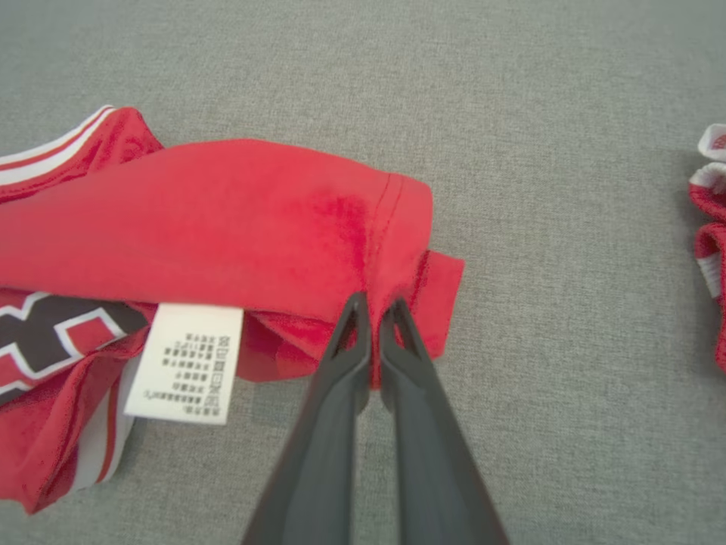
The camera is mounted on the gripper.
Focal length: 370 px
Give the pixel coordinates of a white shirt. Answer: This photo doesn't show any white shirt.
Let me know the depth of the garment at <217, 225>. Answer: 0.128 m
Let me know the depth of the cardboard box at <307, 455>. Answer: I can't answer that: there isn't a cardboard box in the photo.
